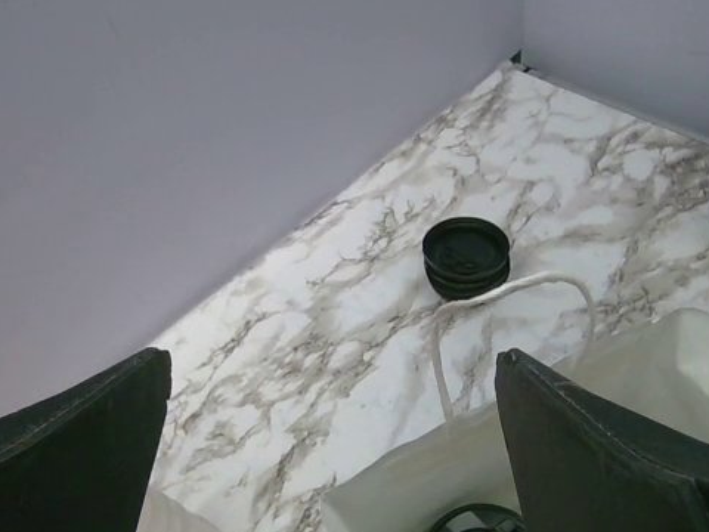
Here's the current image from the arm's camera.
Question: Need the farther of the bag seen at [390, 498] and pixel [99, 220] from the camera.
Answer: pixel [99, 220]

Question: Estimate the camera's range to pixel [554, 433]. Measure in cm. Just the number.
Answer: 10.4

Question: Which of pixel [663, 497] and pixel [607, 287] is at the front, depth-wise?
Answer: pixel [663, 497]

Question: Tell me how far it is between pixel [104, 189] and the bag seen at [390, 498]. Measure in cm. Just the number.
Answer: 42.2

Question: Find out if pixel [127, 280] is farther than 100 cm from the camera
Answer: No

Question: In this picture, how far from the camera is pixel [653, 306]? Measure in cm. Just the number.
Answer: 59.1

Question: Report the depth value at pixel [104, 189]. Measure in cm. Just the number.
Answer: 57.1

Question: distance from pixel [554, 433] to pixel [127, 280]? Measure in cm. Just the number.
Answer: 61.2

